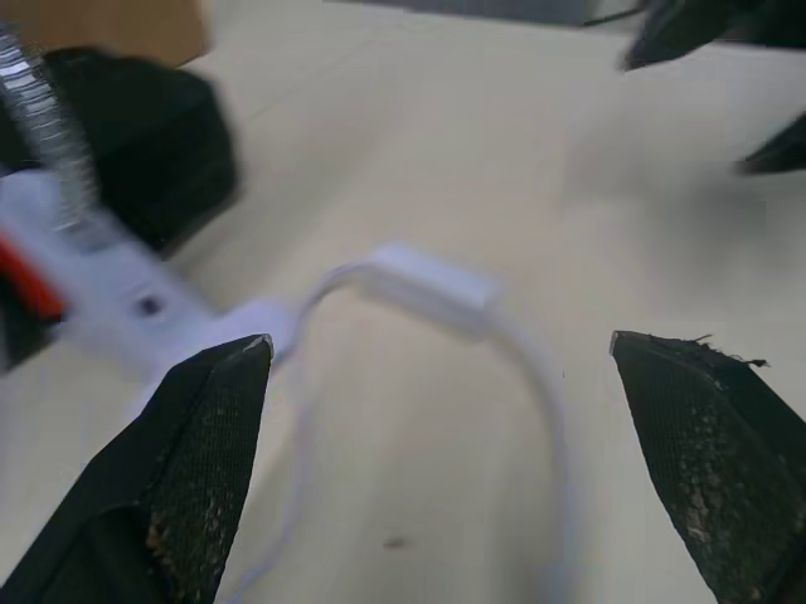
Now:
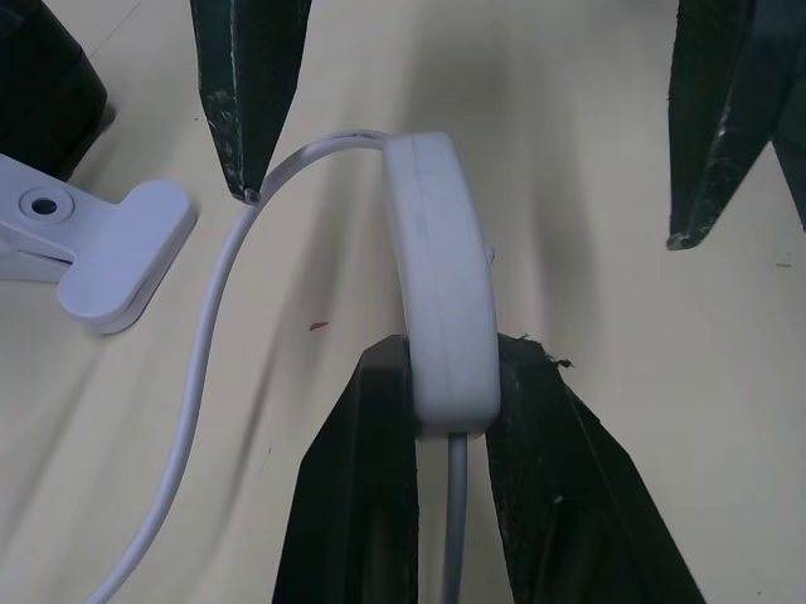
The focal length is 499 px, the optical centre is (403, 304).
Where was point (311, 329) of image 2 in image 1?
[387, 547]
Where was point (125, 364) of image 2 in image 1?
hidden
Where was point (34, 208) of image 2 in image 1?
[140, 303]
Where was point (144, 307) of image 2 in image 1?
hidden
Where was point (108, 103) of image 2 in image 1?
[242, 185]
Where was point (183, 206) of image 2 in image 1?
[286, 338]
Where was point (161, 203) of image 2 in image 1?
[266, 327]
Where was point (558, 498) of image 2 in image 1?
on the gripper
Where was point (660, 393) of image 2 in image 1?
out of view
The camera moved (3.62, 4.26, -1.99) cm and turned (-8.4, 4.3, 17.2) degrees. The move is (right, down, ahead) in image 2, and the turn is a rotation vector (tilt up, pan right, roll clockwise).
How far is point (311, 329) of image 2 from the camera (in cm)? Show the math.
Match in image 1: (387, 547)
Lens distortion: small
Without the rotation = (387, 547) rotated by (8.4, -4.3, -17.2) degrees = (410, 463)
Parallax in y = 463 - 329 = 134 px
Pixels from centre = 463 - 304 = 159 px
Depth = (focal length × move down - pixels from centre × move ahead) / parallax = (499 × 4.26 - 159 × (-1.99)) / 134 = (2125.74 - (-316.41)) / 134 = 2442.15 / 134 = 18.2 cm
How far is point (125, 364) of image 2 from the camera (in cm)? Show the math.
Match in image 1: hidden, so can't triangulate
Estimated depth ≈ 18.5 cm
